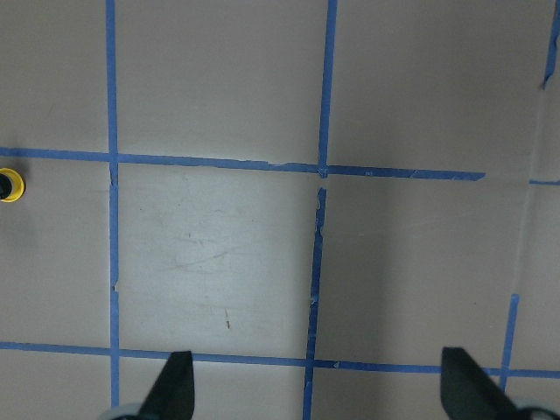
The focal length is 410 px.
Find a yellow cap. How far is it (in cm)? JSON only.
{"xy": [18, 184], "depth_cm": 46.5}
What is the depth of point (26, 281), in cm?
48.9
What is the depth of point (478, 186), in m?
0.468
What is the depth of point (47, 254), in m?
0.483
